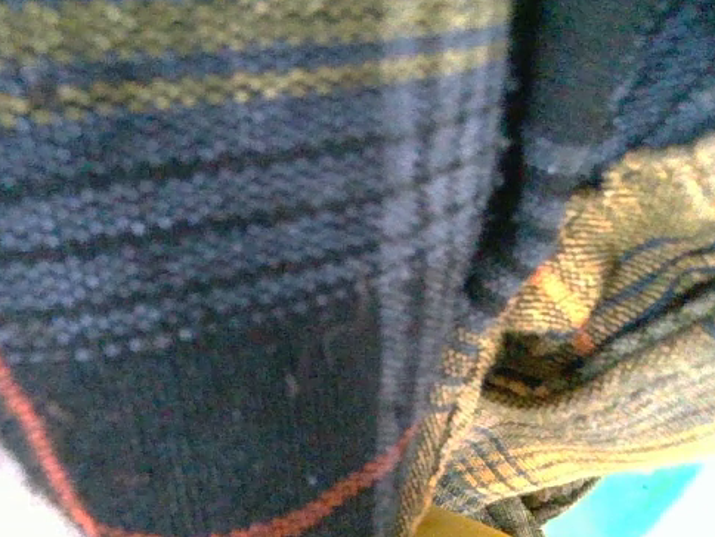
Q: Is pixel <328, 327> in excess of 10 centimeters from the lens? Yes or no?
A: No
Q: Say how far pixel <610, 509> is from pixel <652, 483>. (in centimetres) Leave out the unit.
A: 3.1
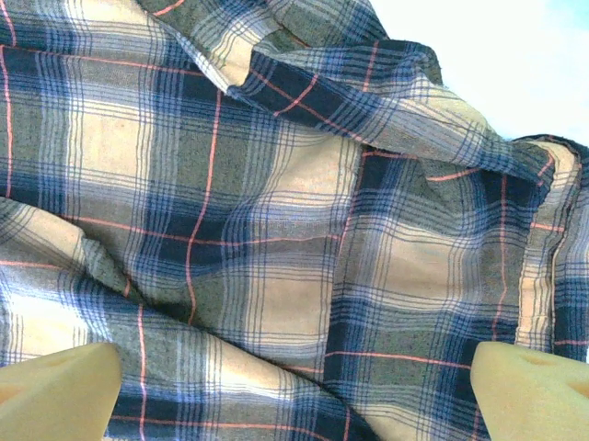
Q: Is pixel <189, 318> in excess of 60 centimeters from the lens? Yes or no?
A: No
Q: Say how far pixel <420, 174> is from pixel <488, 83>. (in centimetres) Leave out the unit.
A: 6.8
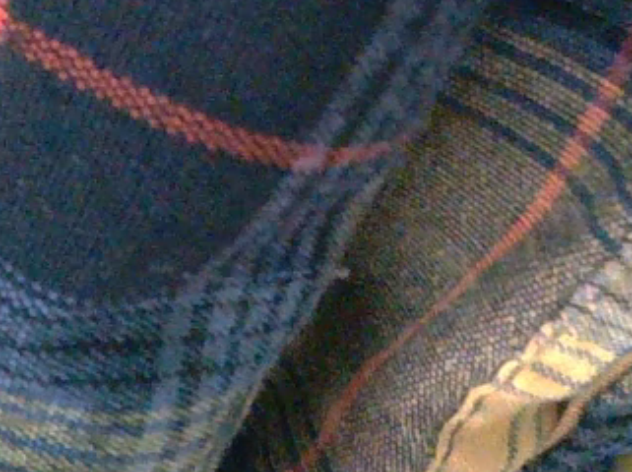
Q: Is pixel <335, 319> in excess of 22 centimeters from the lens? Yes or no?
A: No
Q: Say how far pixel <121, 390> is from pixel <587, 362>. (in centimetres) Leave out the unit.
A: 4.4
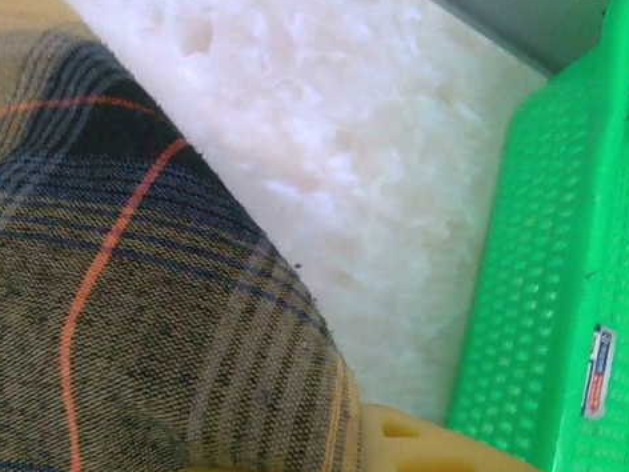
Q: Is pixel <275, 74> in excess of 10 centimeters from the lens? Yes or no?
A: Yes
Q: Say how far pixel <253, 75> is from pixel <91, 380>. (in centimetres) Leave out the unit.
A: 19.3
